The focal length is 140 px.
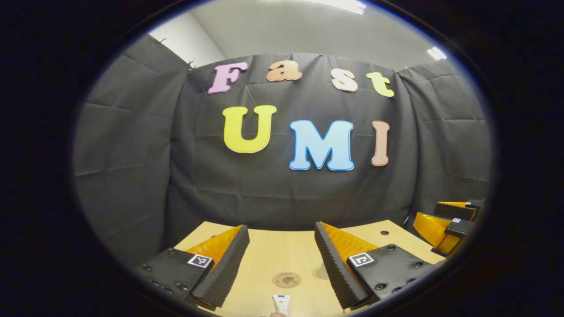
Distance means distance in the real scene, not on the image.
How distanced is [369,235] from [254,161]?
67.3 cm

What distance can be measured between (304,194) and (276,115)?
480 mm

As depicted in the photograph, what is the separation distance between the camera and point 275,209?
2.278 feet

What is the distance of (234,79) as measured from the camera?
0.700 meters

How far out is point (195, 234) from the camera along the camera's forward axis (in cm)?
52.1

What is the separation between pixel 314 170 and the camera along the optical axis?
0.684 m

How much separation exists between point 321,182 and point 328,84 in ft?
2.042

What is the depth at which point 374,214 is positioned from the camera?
0.662 m

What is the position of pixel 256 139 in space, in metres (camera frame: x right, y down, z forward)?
(-0.129, -0.132, 0.689)

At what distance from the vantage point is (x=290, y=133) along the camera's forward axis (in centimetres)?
68.9

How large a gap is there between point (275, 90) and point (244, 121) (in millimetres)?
264

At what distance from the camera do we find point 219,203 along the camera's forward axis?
27.38 inches

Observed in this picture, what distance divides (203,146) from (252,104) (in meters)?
0.383

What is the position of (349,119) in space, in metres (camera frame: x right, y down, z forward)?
(0.358, -0.260, 0.659)

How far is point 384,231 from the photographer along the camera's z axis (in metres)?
0.449

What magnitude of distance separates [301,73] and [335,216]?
36.91 inches

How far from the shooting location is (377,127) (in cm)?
63.4

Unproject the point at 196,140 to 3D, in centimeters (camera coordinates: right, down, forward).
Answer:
(-49.4, -14.4, 70.5)
